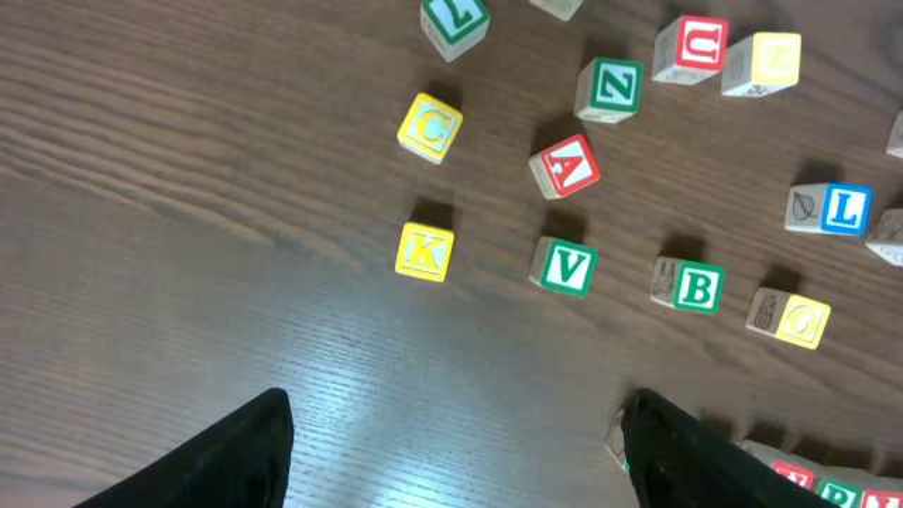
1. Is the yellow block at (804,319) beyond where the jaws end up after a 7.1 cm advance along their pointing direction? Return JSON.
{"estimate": true}
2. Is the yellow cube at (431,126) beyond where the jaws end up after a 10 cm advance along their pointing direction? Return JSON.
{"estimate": true}
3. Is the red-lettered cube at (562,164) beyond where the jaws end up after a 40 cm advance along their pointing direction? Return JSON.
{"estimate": false}
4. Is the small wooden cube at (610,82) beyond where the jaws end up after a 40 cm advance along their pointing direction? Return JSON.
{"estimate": false}
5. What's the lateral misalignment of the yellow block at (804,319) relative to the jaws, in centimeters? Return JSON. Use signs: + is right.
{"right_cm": 22.3}
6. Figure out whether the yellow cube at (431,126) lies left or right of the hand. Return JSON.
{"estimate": "left"}
